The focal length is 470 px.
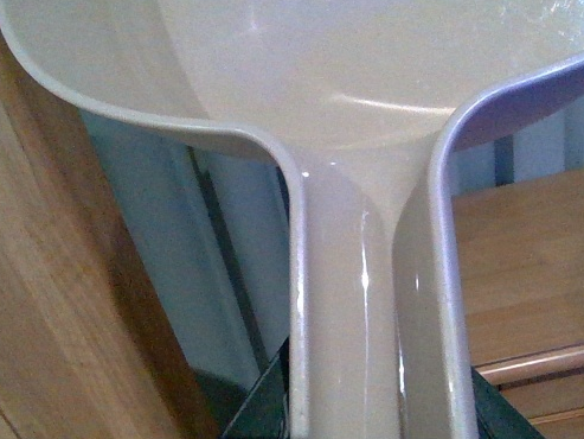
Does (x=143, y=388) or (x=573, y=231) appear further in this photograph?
(x=573, y=231)

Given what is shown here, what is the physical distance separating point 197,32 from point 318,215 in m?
0.138

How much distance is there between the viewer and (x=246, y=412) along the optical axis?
74 millimetres

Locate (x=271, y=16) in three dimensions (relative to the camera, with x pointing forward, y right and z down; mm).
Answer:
(191, -8, -80)

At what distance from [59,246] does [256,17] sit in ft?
0.728

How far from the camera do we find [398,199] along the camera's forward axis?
99 mm

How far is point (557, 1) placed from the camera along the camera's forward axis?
0.160m

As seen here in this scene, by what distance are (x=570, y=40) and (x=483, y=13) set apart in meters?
0.031

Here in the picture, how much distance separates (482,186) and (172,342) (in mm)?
615

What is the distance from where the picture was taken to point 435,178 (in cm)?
8.0

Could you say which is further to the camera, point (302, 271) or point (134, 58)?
point (134, 58)

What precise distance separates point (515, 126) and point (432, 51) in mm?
79

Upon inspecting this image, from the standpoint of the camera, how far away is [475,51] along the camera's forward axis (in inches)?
6.51

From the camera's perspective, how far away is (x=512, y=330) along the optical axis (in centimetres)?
46.7

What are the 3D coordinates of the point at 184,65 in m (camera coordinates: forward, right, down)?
(0.199, -0.043, -0.062)

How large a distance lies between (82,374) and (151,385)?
0.055 m

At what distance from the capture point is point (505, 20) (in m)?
0.165

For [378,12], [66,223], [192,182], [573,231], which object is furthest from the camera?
[192,182]

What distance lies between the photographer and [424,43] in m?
0.171

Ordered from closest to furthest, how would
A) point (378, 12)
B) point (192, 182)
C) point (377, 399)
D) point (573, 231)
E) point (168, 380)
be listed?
point (377, 399) < point (378, 12) < point (168, 380) < point (573, 231) < point (192, 182)

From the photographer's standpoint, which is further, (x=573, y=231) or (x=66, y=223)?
(x=573, y=231)

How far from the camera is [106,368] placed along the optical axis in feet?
1.219

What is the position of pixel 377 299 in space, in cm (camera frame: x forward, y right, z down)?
(8.9, 1.6, 1.5)
